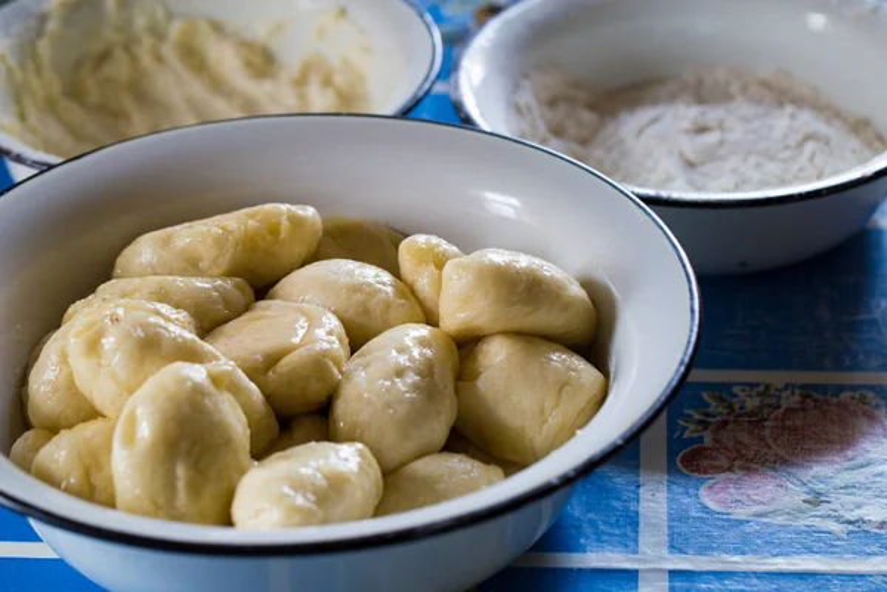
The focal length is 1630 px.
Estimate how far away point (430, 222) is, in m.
0.678
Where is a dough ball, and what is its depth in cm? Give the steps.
Pixel: (228, 246)
Edges: (117, 261), (321, 231)
Apparent size = √((321 - 117)² + (261 - 231)²) = 206 px
Physical size ≈ 8.0 cm
Distance from the camera = focal length × physical size / apparent size = 1630 × 8.0 / 206 = 63.3 cm
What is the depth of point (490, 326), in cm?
59.9
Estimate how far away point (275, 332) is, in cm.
58.9
